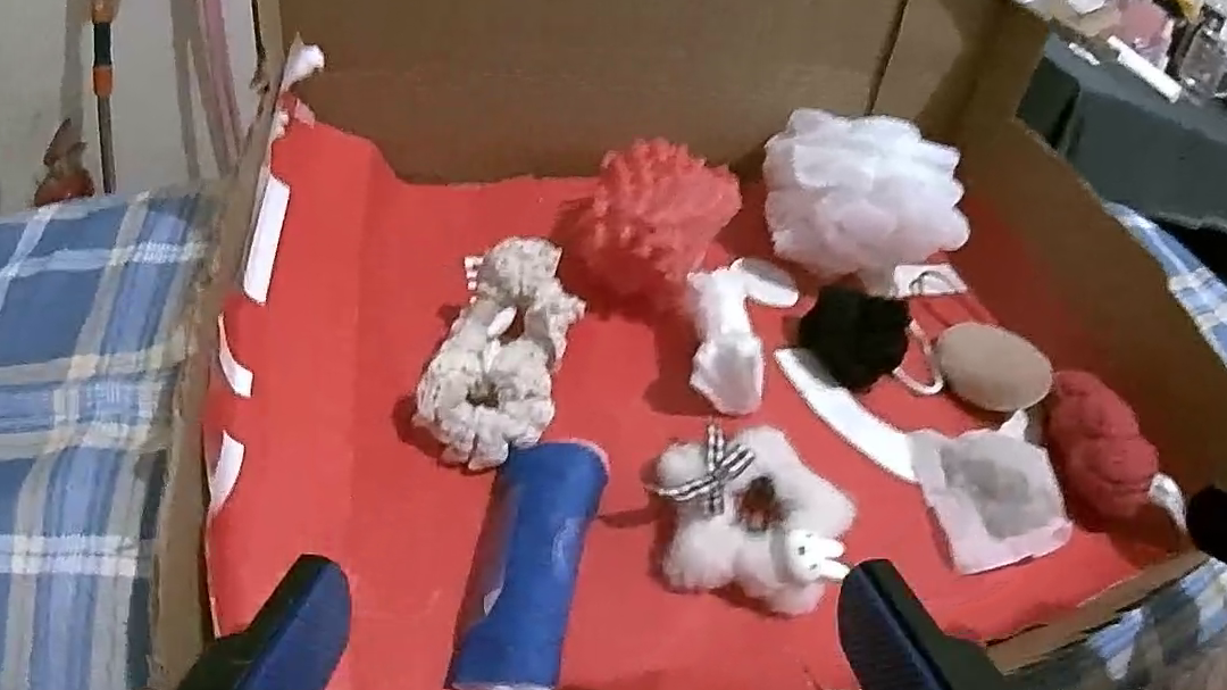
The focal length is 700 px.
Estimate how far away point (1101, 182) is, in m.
0.73
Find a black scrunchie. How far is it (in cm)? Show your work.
Pixel: (857, 332)
Edges: (839, 384), (864, 292)
Size in pixels = √((864 − 839)² + (384 − 292)²) = 95 px
Real size ≈ 3.6 cm
Depth = focal length × real size / size in pixels = 700 × 3.6 / 95 = 26.5 cm
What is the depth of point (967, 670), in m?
0.07
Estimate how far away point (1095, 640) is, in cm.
19.2
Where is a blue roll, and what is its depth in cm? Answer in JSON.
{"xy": [548, 491], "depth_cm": 18.8}
